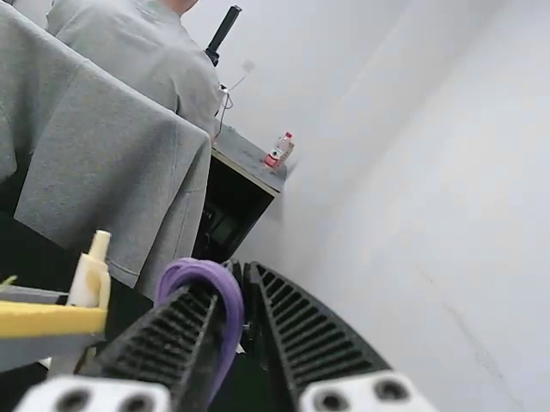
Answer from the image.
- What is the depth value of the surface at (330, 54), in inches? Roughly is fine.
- Approx. 76 inches
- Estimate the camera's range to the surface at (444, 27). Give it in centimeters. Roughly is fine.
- Approx. 164 centimeters
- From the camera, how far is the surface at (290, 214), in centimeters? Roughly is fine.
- Approx. 190 centimeters
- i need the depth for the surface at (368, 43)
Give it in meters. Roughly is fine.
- Approx. 1.89 meters
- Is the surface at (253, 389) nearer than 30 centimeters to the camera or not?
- No
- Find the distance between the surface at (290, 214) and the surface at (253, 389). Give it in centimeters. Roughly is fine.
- Approx. 132 centimeters
